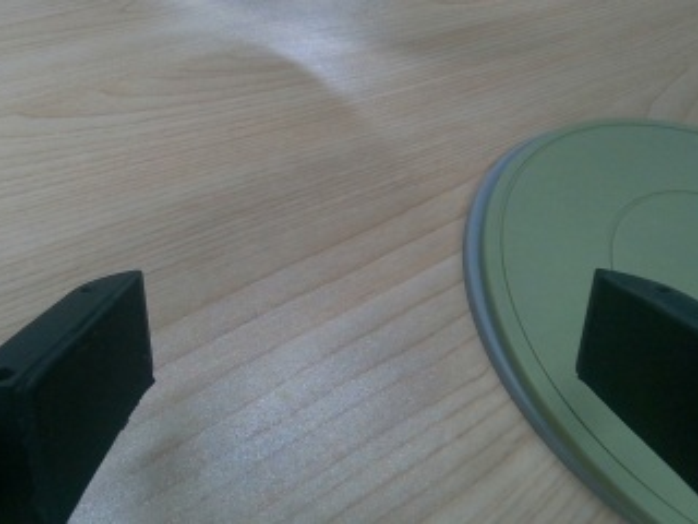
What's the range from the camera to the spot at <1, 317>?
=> 4.8in
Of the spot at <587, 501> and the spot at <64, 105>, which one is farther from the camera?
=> the spot at <64, 105>
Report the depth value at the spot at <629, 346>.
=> 3.4in
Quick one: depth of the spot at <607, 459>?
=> 4.8in
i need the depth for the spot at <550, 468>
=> 5.0in
